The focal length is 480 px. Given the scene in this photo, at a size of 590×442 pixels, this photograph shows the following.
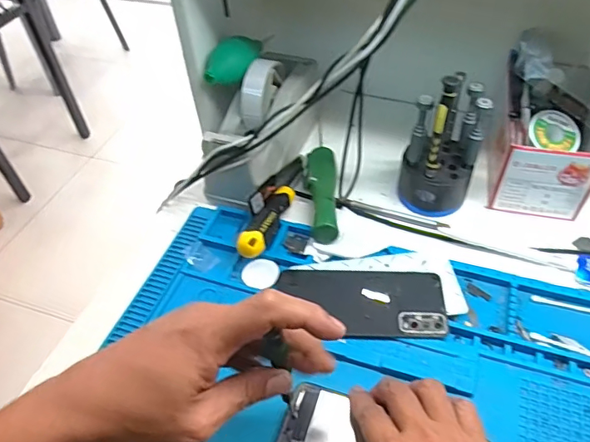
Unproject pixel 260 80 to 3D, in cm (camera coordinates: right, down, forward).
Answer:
(-3.9, -15.7, 53.5)

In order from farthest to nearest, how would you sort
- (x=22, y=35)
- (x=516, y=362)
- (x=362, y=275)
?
(x=22, y=35), (x=362, y=275), (x=516, y=362)

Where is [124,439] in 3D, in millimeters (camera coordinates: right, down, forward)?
(-99, 127, 282)

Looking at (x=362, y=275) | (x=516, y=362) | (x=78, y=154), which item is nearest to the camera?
(x=516, y=362)

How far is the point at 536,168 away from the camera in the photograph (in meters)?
0.49

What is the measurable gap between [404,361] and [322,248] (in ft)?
0.47

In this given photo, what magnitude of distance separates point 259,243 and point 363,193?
0.16 meters

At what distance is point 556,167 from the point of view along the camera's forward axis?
18.81 inches

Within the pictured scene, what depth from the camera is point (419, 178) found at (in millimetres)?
521

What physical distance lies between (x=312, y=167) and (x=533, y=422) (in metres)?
0.33

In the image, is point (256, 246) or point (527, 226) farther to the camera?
point (527, 226)

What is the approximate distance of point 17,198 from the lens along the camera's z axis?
1.65m

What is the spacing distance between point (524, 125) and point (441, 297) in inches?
8.10

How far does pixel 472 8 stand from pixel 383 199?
258 mm

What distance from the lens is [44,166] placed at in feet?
5.62

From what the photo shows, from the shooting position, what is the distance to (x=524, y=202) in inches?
20.52

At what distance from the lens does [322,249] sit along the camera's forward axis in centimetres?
50.2

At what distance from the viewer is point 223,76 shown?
1.741 feet

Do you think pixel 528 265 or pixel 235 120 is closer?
pixel 528 265

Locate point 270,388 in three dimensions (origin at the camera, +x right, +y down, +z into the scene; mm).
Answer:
(-16, 110, 317)

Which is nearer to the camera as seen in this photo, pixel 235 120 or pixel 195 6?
pixel 195 6

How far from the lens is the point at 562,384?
40.0 cm

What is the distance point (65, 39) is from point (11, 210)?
86.4 centimetres
